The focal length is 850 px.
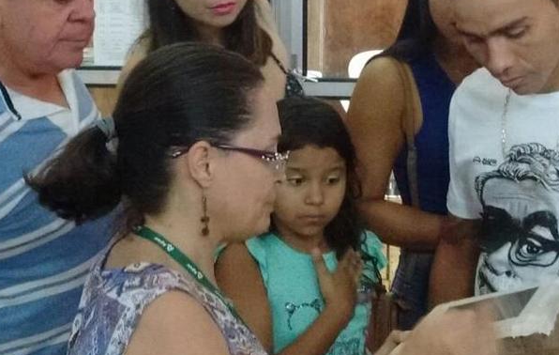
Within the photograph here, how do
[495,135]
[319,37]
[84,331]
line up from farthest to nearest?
1. [319,37]
2. [495,135]
3. [84,331]

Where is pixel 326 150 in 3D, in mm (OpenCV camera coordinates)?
(88, -50, 1580)

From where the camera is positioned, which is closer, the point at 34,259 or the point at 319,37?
the point at 34,259

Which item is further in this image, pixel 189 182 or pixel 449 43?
pixel 449 43

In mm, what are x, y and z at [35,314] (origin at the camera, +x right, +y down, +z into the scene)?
(-362, 202, 1285)

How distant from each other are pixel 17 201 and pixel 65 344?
0.80ft

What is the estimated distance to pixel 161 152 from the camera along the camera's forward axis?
1018 mm

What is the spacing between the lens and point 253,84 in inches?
41.4

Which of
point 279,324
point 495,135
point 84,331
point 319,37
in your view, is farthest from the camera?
point 319,37

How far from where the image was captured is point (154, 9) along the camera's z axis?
174 cm

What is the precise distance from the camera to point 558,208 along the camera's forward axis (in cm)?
118

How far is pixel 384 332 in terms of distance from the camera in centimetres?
172

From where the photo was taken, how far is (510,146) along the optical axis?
124cm

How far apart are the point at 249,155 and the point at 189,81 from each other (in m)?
0.11

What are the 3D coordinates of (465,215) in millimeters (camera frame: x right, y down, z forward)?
(304, 62, 1382)

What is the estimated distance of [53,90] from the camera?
139 cm

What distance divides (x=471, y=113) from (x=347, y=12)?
225 cm

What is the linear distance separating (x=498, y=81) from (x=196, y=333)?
2.11ft

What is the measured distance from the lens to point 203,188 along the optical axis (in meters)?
1.02

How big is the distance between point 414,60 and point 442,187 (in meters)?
0.25

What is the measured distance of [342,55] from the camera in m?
3.53

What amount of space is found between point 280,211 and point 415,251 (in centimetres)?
29
